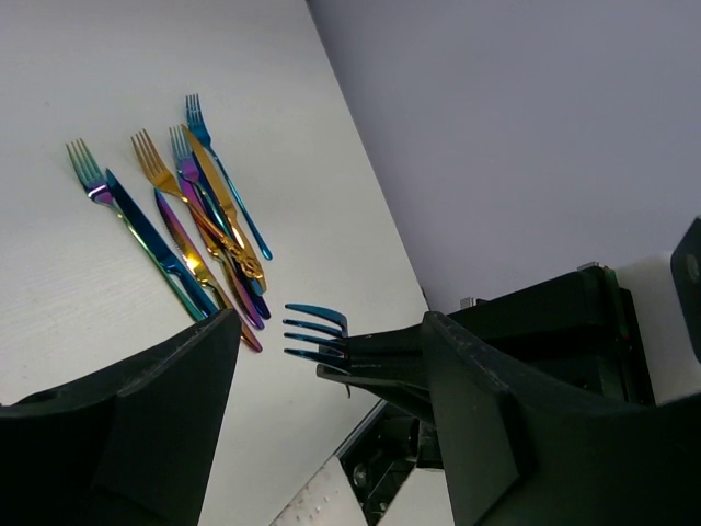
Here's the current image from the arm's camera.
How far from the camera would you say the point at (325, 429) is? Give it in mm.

550

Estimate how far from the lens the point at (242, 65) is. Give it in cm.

58.0

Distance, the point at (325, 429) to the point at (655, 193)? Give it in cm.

55.8

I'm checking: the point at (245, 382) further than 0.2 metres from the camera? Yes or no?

Yes.

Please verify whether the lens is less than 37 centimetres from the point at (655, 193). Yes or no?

No.

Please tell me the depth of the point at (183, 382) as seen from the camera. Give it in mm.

99

